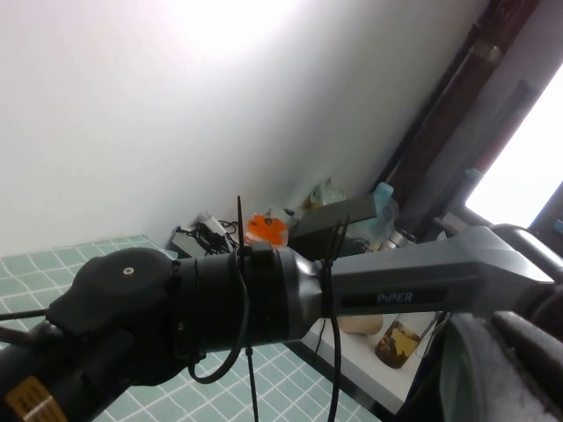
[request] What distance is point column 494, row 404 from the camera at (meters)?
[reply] Around 0.078 m.
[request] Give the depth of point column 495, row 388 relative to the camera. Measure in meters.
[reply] Around 0.083 m.
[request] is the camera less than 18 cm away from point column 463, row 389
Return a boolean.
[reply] True
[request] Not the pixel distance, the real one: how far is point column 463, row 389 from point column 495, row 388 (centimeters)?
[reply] Around 1.9 cm.
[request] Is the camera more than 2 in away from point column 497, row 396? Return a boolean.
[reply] True
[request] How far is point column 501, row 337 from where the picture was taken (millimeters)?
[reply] Around 101 mm.
